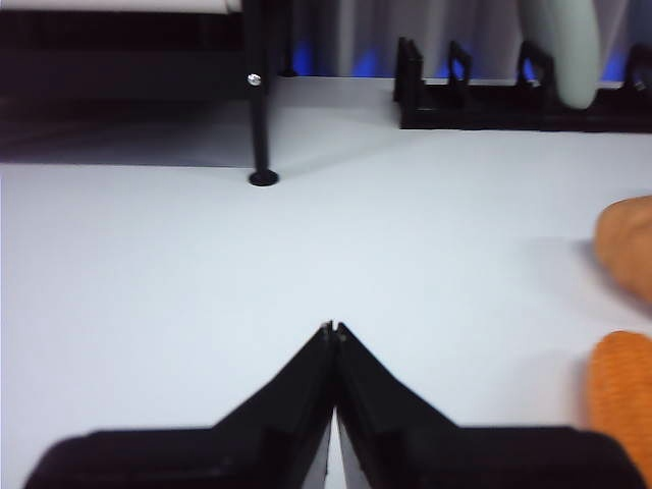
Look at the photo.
How far do I need to slide sideways to line up with the potato at (x=627, y=245)? Roughly is fine. Say it as you would aloud.
Answer: One hundred eighty millimetres to the right
Give the along-axis distance from the fingertip plane to the potato at (x=627, y=245). Roughly is fine. Say it as you would aloud.
Answer: One hundred fifty-two millimetres
